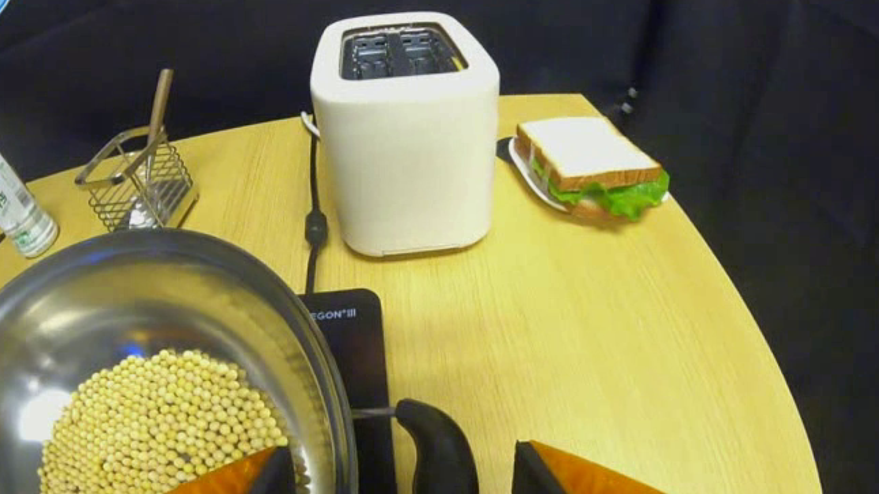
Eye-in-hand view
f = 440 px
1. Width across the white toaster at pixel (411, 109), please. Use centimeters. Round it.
11 centimeters
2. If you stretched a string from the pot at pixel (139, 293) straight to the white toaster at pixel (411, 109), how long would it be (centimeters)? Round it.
21 centimeters
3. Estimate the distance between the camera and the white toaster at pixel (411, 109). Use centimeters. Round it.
25 centimeters
